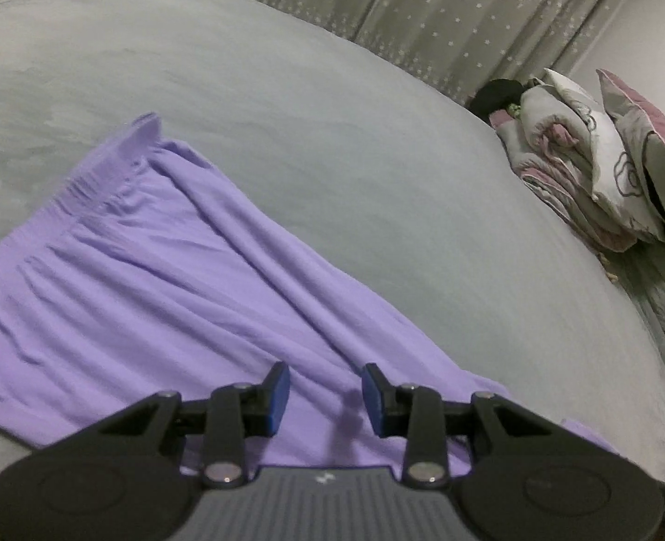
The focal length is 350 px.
As far as I can tell, the point at (117, 178) is 0.19m from the camera.
Checking the point at (578, 141) against the point at (409, 256), the farther from the camera turns out to be the point at (578, 141).
For the point at (430, 111) versus the point at (427, 13), the deeper object is the point at (427, 13).
The z-distance from the camera to the point at (508, 362) is 0.27m.
The distance separating the point at (508, 362) and the point at (430, 111) is roughly 0.73m.
The depth of the point at (187, 281) is 0.17m.
